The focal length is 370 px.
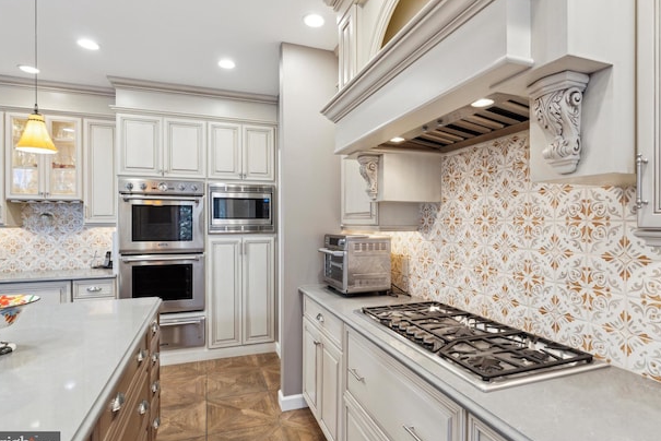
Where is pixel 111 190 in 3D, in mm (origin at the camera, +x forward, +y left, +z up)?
(3602, 2123, 291)

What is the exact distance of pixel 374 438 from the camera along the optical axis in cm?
152

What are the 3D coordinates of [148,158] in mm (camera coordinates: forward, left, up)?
(3422, 1684, 570)

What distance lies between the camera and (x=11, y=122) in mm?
3342

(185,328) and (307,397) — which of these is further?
(185,328)

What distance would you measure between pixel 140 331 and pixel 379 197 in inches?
52.0

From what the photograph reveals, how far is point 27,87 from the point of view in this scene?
3.41m

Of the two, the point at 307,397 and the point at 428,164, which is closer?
the point at 428,164

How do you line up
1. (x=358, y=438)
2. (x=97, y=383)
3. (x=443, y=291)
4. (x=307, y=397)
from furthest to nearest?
(x=307, y=397) → (x=443, y=291) → (x=358, y=438) → (x=97, y=383)

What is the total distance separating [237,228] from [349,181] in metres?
1.53

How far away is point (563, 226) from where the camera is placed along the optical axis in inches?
52.4

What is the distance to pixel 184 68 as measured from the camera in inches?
124

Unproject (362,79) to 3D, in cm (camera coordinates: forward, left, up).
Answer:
(163, -14, 63)

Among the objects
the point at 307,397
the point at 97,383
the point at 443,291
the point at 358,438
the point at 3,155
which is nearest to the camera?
the point at 97,383

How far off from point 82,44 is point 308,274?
7.81 ft

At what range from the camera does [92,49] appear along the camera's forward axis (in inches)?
111

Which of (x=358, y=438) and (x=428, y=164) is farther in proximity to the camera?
(x=428, y=164)

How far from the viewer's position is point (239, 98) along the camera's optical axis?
12.2 feet

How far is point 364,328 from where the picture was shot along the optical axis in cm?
161

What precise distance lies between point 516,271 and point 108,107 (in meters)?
3.84

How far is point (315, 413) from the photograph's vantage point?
233 centimetres

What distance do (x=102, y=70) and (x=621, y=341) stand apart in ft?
12.8

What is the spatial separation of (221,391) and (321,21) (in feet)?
9.44
